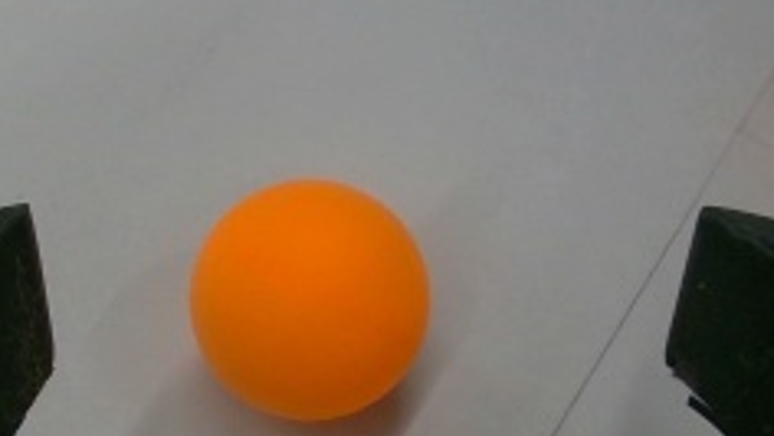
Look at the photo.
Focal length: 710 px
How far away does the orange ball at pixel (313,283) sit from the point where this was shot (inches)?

4.0 in

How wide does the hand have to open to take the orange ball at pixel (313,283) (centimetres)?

3.7 cm

